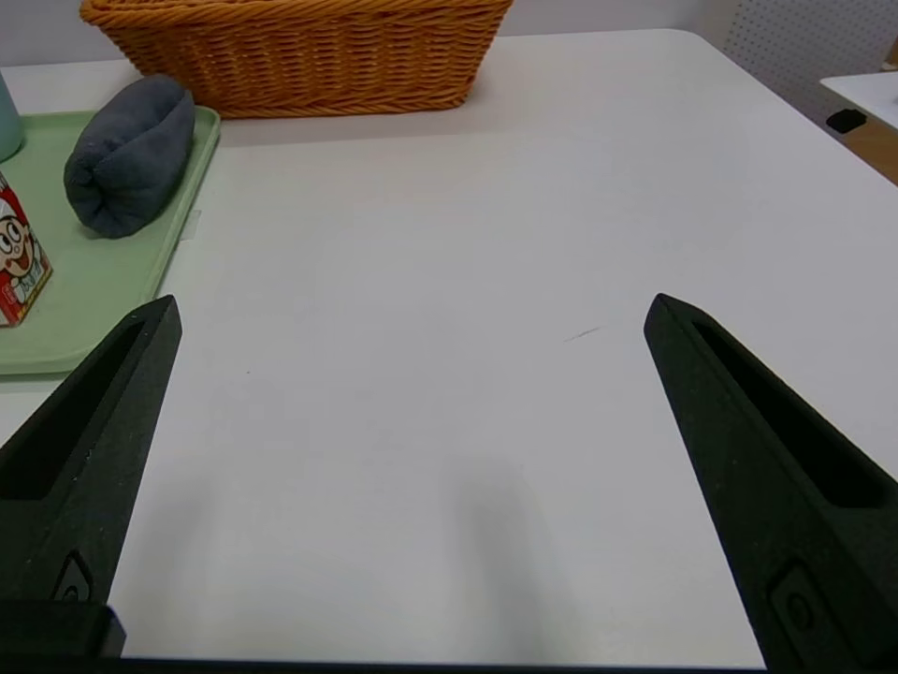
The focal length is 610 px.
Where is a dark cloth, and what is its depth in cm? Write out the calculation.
Position in the image: (126, 162)
Edges: (84, 129), (179, 179)
Size in the image = √((179 − 84)² + (179 − 129)²) = 107 px
Physical size ≈ 5.4 cm
Distance from the camera = focal length × physical size ÷ size in the image = 610 × 5.4 ÷ 107 = 30.8 cm
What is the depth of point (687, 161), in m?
0.373
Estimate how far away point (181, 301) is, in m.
0.289
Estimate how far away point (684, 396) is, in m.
0.112
